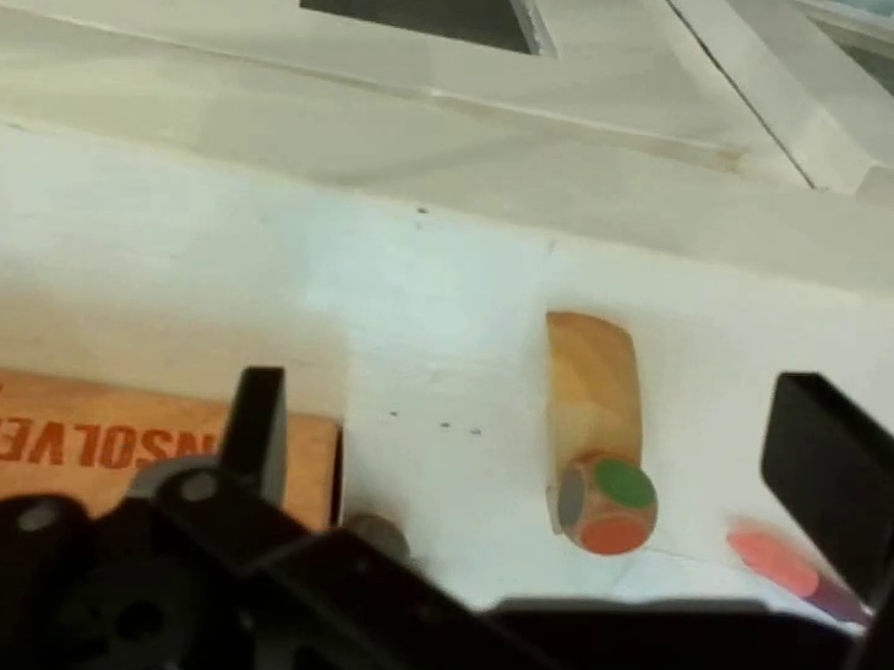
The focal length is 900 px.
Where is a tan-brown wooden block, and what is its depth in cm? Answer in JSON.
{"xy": [595, 381], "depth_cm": 23.3}
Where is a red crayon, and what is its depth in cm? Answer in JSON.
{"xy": [769, 559], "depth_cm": 29.0}
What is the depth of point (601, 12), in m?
0.451
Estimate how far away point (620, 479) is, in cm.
23.0
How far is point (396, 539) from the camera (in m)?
0.289
